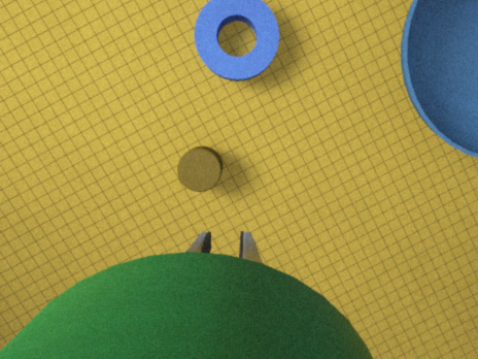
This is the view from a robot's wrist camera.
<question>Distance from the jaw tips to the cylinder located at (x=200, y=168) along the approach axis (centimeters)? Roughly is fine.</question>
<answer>13</answer>
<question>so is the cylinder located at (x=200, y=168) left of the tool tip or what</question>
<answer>yep</answer>
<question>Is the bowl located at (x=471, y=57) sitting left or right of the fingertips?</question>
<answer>right</answer>
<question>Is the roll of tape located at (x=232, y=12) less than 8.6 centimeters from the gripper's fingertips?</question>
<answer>nope</answer>
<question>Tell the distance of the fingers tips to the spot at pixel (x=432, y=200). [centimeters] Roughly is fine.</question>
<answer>24</answer>
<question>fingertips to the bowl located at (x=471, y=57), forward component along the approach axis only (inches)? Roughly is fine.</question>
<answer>6</answer>
